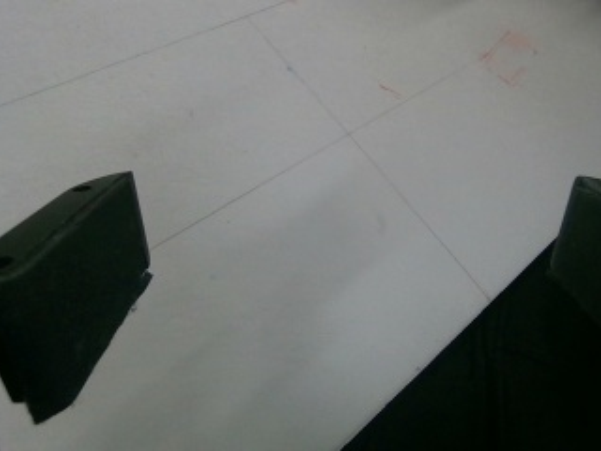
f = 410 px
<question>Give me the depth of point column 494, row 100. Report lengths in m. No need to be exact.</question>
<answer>Roughly 0.24 metres.</answer>
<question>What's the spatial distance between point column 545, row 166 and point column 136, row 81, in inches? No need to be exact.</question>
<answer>Roughly 9 inches in a straight line.</answer>
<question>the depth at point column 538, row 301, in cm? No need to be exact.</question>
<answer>Roughly 19 centimetres from the viewpoint.</answer>
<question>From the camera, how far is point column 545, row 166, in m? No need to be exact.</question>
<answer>The camera is 0.23 metres from point column 545, row 166.</answer>
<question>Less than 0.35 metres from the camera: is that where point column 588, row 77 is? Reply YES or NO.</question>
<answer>YES.</answer>
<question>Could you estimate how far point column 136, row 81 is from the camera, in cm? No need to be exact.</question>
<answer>Maybe 20 centimetres.</answer>
